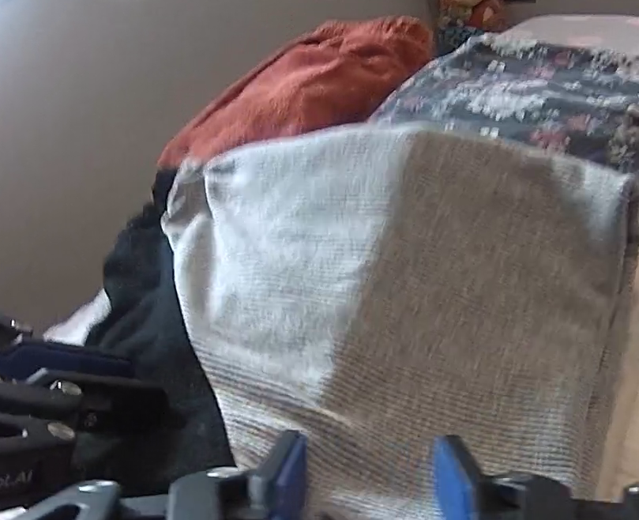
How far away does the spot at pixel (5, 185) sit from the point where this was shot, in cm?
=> Approx. 119.9 centimetres.
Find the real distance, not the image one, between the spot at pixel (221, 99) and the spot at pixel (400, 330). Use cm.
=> Approx. 54.1 centimetres.
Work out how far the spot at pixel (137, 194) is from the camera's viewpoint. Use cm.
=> Approx. 144.4 centimetres.
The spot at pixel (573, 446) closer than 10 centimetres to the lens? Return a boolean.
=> False
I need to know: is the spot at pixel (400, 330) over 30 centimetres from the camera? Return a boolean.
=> False
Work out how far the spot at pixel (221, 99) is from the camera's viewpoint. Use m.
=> Approx. 0.670 metres.
